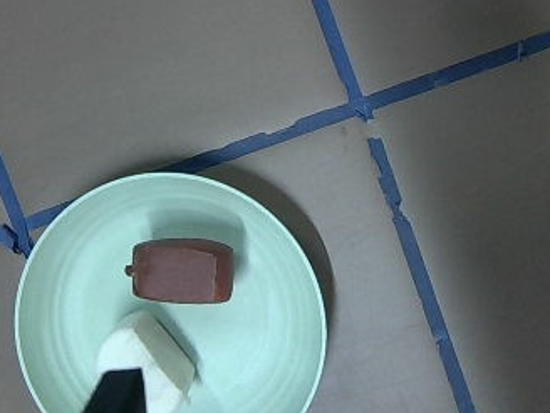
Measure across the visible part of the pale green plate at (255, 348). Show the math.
Actual size ≈ 19.5 cm
Edges: (32, 254), (312, 396)
Size in pixels = √((312 - 32)² + (396 - 254)²) = 314 px
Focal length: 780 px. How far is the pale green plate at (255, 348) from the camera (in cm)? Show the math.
Depth = focal length · actual size / size in pixels = 780 · 19.5 / 314 = 48.4 cm
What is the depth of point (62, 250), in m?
0.50
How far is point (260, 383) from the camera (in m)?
0.50
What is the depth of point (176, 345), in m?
0.50
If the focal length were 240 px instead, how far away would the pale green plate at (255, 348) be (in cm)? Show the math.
Depth = focal length · actual size / size in pixels = 240 · 19.5 / 314 = 14.9 cm
